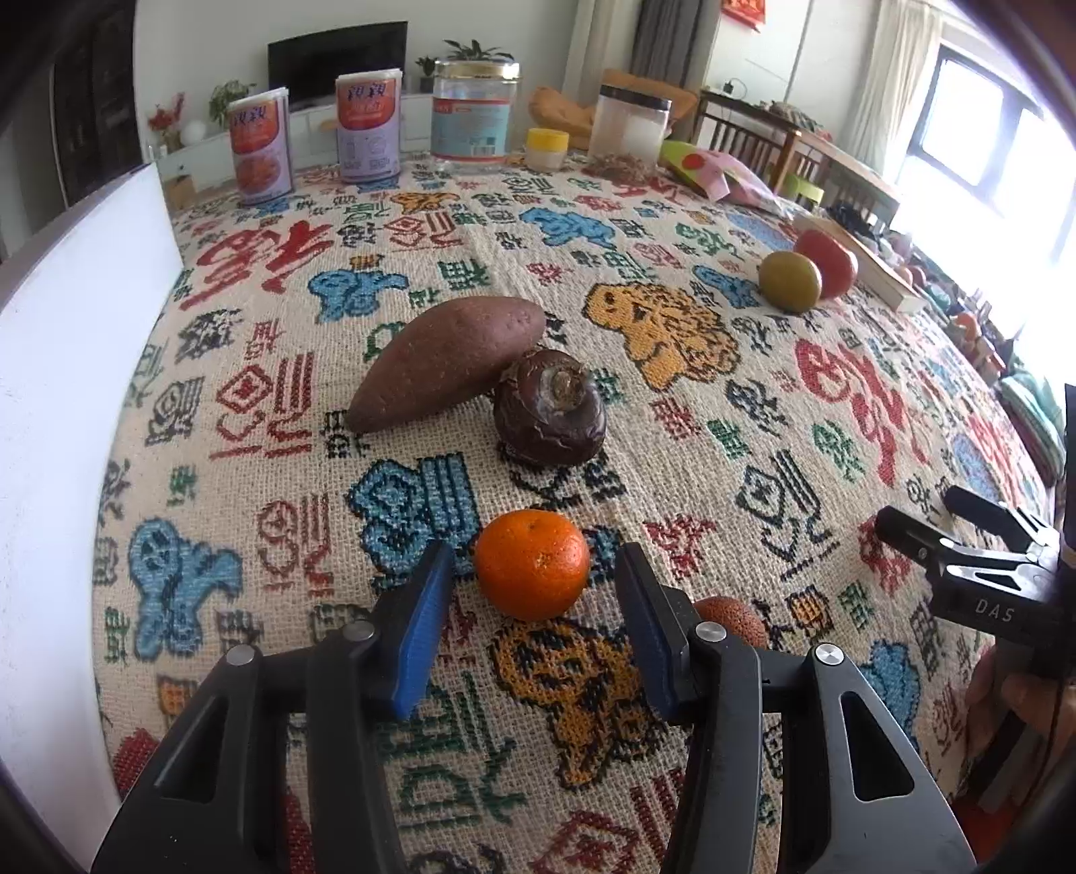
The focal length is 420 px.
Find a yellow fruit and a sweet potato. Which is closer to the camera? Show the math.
Yellow fruit: at (790, 280), depth: about 24.5 cm
Sweet potato: at (450, 353), depth: about 14.2 cm
Comparison: 14.2 < 24.5
Closer: sweet potato
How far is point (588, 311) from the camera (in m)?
0.220
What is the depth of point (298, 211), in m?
0.284
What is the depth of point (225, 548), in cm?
11.5
